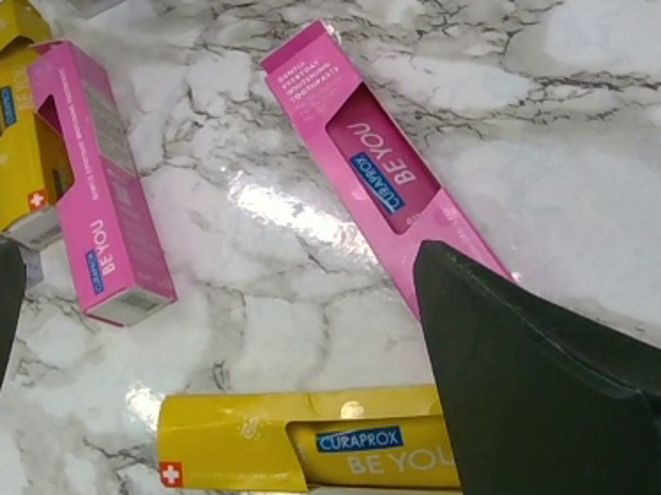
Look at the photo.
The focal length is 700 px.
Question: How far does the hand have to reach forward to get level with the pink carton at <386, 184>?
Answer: 0.096 m.

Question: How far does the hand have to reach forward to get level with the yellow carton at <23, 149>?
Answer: 0.171 m.

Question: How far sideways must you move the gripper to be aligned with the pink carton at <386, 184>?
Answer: Should be 0.065 m right.

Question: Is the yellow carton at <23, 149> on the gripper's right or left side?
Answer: Confirmed: left.

